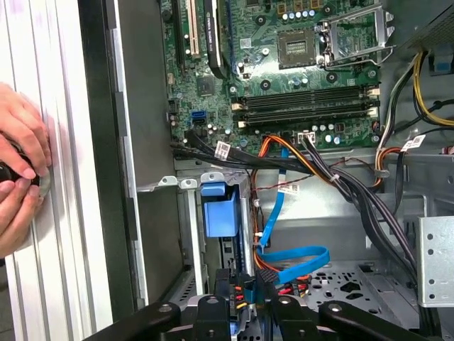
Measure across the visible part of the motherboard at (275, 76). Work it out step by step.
Physical span: about 24.7 cm
Edge pixels: (167, 76), (379, 76)
Span in pixels = 379 - 167 = 212 px
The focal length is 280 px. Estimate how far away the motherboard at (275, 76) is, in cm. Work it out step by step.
Depth = focal length * physical span / span in pixels = 280 * 24.7 / 212 = 32.6 cm
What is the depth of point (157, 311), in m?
0.10
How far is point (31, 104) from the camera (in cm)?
40.3
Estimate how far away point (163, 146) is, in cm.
32.4
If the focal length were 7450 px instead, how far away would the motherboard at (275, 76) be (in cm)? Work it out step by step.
Depth = focal length * physical span / span in pixels = 7450 * 24.7 / 212 = 868.0 cm
